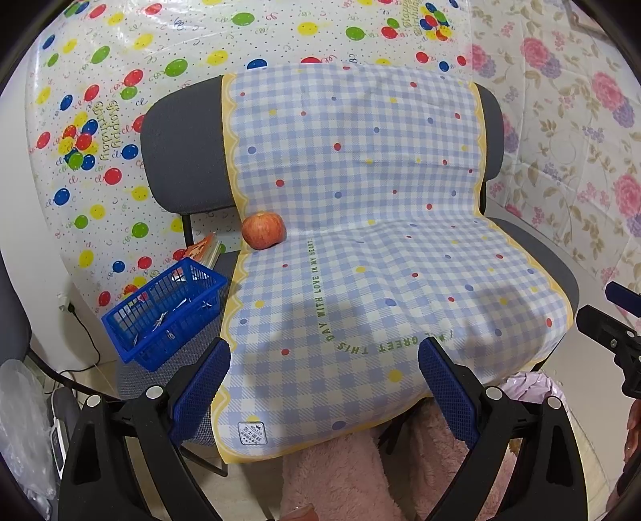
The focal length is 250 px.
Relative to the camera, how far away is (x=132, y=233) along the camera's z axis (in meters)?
0.505

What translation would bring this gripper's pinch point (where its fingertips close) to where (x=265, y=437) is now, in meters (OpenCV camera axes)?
(-0.058, 0.132, 0.077)

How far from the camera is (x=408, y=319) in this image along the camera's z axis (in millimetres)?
279

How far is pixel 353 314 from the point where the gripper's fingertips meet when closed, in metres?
0.176

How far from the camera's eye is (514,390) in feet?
1.214

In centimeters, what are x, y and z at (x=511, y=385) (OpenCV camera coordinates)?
(39.3, 23.4, 36.4)

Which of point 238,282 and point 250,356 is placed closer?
point 250,356

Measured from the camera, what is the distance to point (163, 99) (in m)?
0.330

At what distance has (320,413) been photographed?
0.716ft

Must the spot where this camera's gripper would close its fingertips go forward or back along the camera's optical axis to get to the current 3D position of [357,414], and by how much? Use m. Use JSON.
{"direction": "forward", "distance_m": 0.090}

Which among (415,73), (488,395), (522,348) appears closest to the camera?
(488,395)

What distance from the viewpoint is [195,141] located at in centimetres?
37.2

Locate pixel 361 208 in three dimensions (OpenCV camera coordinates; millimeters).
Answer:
(81, -136, 503)

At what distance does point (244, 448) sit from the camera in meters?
0.203

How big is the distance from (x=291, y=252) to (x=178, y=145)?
309 mm

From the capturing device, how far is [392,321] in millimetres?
278

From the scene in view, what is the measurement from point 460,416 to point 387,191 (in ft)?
1.606

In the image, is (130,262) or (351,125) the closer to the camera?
(351,125)

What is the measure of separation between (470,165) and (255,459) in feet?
2.209

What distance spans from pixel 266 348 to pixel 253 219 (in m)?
0.247

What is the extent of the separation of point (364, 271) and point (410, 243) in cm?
12.4

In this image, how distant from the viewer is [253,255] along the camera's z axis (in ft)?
1.462

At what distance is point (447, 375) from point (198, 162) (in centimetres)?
48.5

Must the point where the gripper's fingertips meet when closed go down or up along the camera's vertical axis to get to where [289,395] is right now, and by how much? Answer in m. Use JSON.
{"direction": "down", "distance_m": 0.092}

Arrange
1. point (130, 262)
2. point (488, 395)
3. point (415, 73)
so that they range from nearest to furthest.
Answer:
point (488, 395) < point (415, 73) < point (130, 262)

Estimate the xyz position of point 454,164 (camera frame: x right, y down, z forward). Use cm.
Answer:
(29.9, -24.7, 46.5)

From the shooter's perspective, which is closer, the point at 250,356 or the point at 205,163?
the point at 250,356
